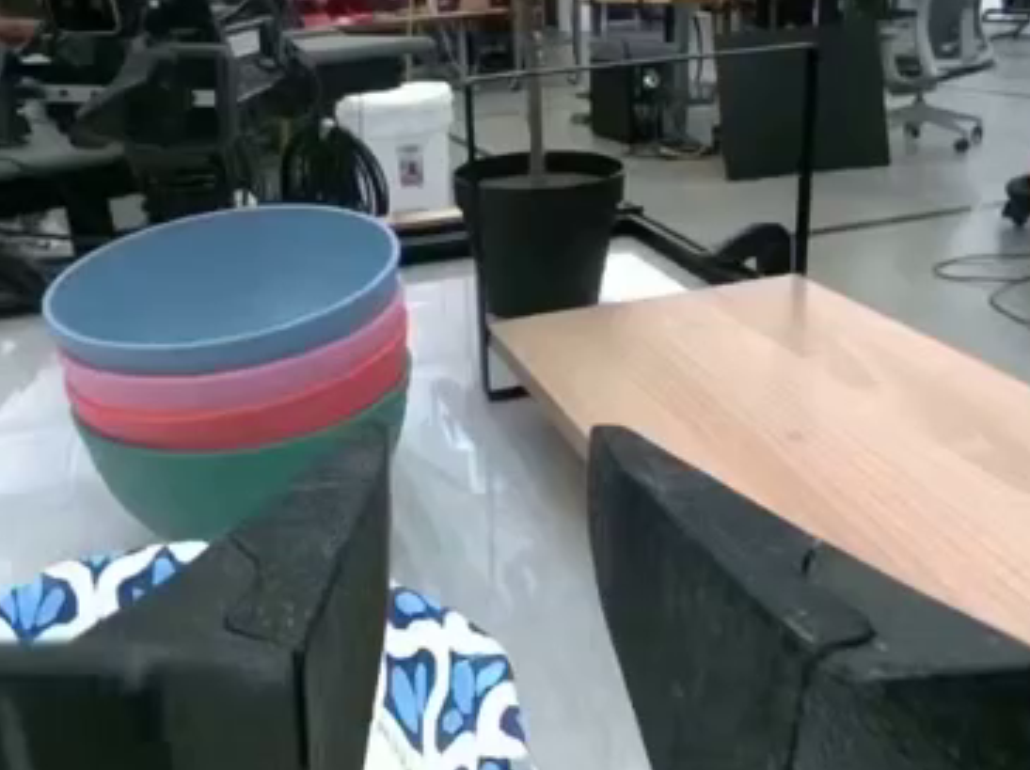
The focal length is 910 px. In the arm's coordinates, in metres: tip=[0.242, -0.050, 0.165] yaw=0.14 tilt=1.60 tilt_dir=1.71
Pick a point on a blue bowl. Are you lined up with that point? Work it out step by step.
Blue bowl: at (229, 289)
Spot straight below the gripper: below the image
Gap right in the image: about -0.102 m
Gap up in the image: about 0.344 m
Image right, in the arm's axes = (cos(yaw), sin(yaw)) = (cos(0.14), sin(0.14)) = (0.990, 0.140)
Image up, in the arm's axes = (-sin(yaw), cos(yaw)) = (-0.140, 0.990)
Move = gap right * image right + gap up * image up = -0.102 * (0.990, 0.140) + 0.344 * (-0.140, 0.990) = (-0.149, 0.326) m
New position = tip + move = (0.242, -0.050) + (-0.149, 0.326) = (0.093, 0.276) m
Length of the move = sqrt((-0.149)^2 + 0.326^2) = 0.358 m
Lined up (within 0.02 m)? 0.358 >= 0.02, so no
